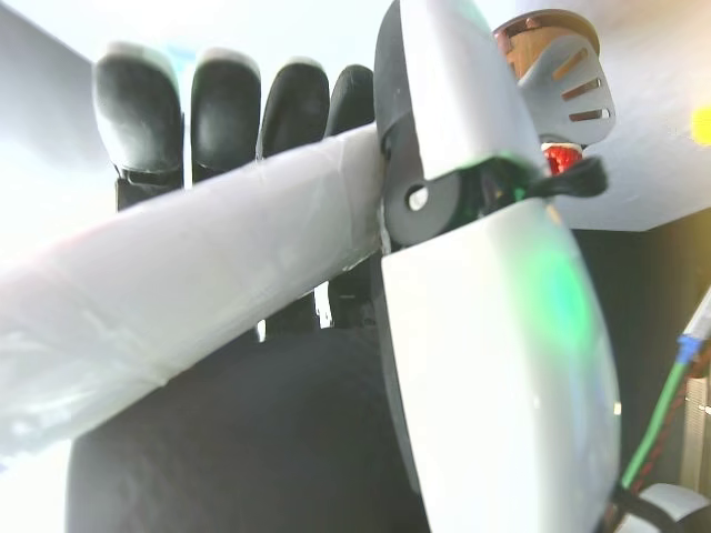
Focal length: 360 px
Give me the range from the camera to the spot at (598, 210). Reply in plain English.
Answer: It's roughly 51.0 cm from the lens.
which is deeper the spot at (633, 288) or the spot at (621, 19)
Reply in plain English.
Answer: The spot at (633, 288) lies farther out.
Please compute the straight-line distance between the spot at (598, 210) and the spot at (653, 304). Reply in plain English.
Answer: Best guess: 20.1 cm.
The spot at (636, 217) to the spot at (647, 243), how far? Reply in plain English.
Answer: Roughly 8.9 cm in a straight line.
